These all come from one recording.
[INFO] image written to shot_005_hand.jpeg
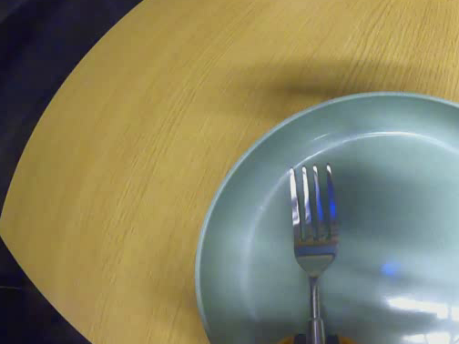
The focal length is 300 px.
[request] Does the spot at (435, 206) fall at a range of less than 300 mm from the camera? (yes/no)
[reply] yes
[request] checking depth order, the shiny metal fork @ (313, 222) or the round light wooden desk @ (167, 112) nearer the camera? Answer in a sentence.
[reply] Of the shiny metal fork @ (313, 222) and the round light wooden desk @ (167, 112), nearest the camera position is the shiny metal fork.
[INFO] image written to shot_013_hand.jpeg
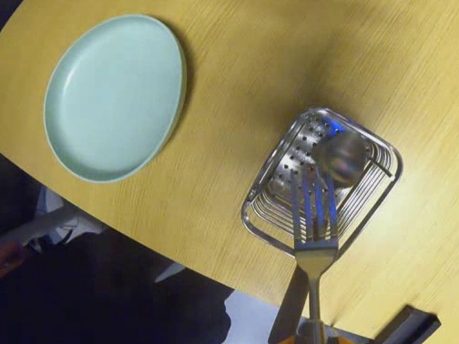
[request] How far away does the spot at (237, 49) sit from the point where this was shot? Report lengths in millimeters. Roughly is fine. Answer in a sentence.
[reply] The camera is separated from the spot at (237, 49) by 278 mm.
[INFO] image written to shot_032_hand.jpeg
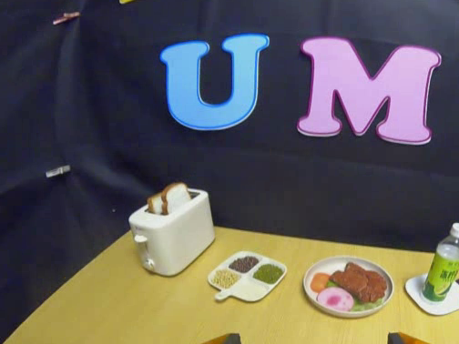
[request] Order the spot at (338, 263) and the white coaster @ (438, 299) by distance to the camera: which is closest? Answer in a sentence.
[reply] In the comparison between the spot at (338, 263) and the white coaster @ (438, 299), the closer to the camera is the white coaster @ (438, 299).
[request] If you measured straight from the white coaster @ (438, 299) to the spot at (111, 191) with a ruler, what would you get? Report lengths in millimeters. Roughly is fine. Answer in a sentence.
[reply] The distance separating the white coaster @ (438, 299) and the spot at (111, 191) is roughly 1146 mm.
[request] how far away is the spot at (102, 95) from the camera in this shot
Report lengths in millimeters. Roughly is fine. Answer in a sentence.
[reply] The range from the camera to the spot at (102, 95) is 1039 mm.
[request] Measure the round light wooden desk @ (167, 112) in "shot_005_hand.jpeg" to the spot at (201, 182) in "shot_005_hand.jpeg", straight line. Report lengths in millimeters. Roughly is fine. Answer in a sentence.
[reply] distance from the round light wooden desk @ (167, 112) in "shot_005_hand.jpeg" to the spot at (201, 182) in "shot_005_hand.jpeg" is roughly 95 mm
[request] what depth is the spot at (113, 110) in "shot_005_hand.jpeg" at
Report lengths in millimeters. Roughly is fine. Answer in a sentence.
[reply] The spot at (113, 110) in "shot_005_hand.jpeg" appears at a camera distance of 312 mm.
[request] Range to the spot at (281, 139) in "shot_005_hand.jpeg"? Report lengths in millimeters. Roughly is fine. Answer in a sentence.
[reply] Measured from the camera, the spot at (281, 139) in "shot_005_hand.jpeg" is 161 mm away.
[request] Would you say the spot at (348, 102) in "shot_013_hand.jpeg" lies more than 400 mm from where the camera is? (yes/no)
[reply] no
